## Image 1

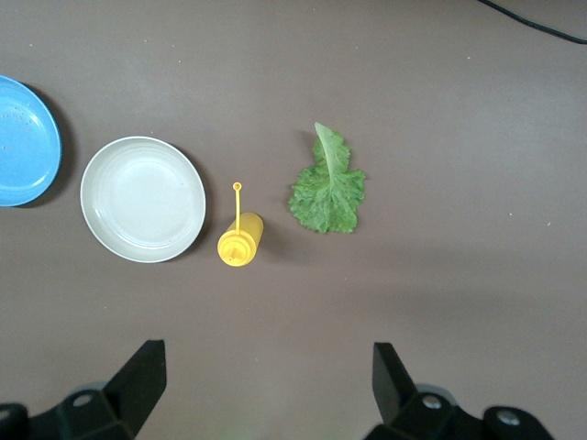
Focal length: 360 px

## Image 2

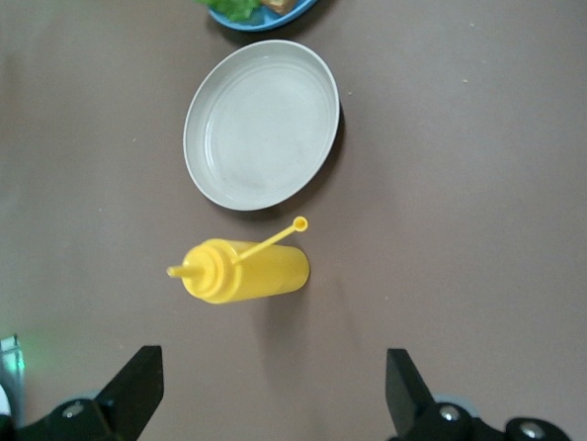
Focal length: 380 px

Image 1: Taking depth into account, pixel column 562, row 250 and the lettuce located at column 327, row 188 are 399 millimetres apart.
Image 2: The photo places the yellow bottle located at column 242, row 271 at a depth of 291 millimetres.
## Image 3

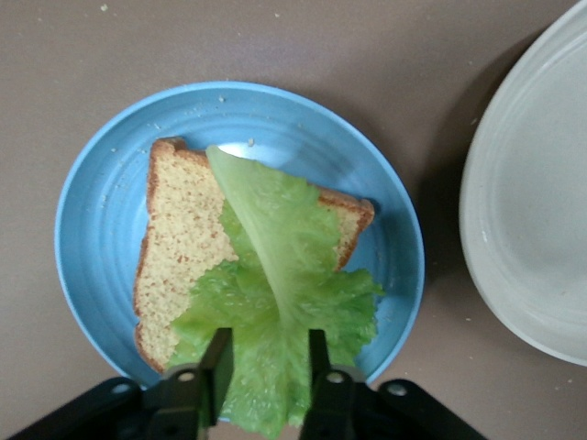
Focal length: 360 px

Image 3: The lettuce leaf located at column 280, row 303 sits 155 millimetres from the camera.
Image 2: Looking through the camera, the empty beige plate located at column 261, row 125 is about 447 millimetres away.
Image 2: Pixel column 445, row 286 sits 339 millimetres from the camera.
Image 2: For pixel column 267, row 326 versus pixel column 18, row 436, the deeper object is pixel column 267, row 326.
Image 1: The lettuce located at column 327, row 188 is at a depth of 543 millimetres.
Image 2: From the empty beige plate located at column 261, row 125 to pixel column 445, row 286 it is 267 millimetres.
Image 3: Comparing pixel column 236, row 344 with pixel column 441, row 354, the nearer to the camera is pixel column 236, row 344.
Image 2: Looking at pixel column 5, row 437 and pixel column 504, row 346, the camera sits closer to pixel column 5, row 437.
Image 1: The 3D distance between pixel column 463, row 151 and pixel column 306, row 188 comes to 251 millimetres.
